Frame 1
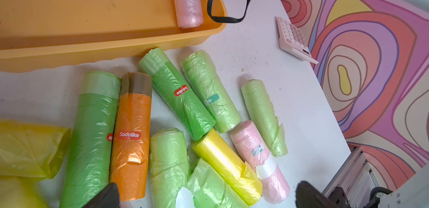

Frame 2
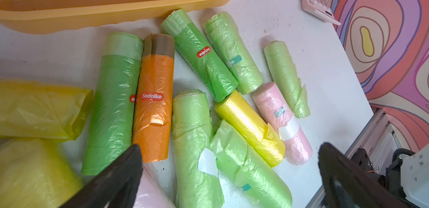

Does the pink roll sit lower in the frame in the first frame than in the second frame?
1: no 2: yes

2

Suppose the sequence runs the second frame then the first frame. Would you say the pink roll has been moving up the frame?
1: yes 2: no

2

